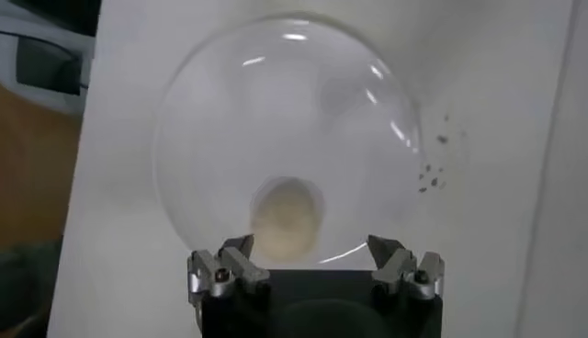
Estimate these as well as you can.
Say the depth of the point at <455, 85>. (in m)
0.386

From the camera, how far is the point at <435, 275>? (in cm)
15.2

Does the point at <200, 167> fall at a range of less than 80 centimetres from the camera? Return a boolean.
true

